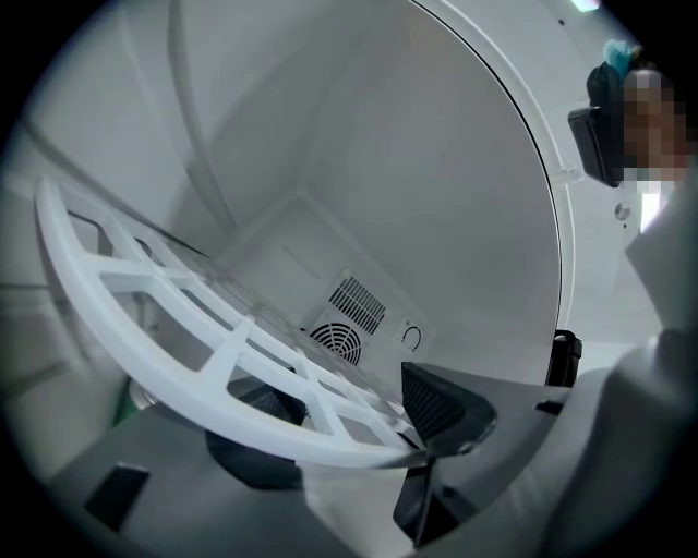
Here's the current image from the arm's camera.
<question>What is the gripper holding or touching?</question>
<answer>A white slotted shelf</answer>
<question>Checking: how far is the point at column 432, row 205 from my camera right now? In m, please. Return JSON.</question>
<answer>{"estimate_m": 0.114}</answer>
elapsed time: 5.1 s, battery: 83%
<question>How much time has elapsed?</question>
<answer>The elapsed time is 5.1 s.</answer>
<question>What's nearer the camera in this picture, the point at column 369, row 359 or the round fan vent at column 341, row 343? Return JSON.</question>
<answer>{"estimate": "round fan vent at column 341, row 343"}</answer>
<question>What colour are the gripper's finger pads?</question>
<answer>The finger pads are black.</answer>
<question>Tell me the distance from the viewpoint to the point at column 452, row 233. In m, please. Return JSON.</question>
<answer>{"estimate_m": 0.123}</answer>
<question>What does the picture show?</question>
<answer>A wide-angle view into a small, pale fridge-like compartment, with a gripper at a white slotted shelf and a person partly visible at the right.</answer>
